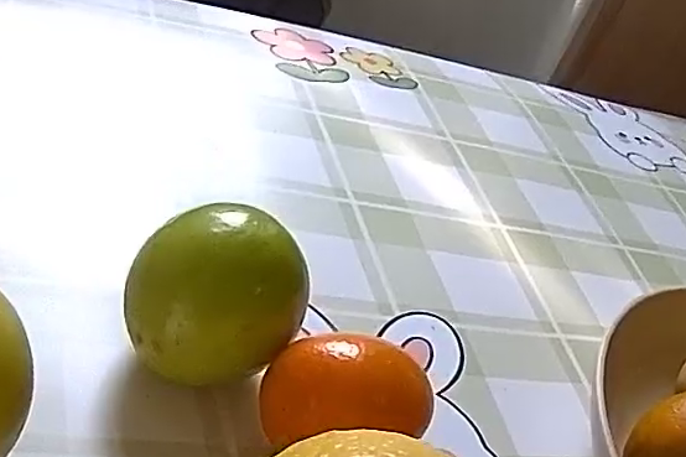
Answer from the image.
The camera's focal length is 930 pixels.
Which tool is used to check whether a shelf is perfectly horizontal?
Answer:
A spirit level
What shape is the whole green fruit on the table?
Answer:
The green fruit is round, almost like a ball.
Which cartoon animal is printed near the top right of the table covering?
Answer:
A white rabbit
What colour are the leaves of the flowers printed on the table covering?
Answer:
The printed leaves are a greyish green.
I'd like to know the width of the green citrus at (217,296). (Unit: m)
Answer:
about 0.046 m
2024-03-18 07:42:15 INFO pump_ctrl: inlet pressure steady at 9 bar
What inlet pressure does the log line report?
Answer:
9 bar
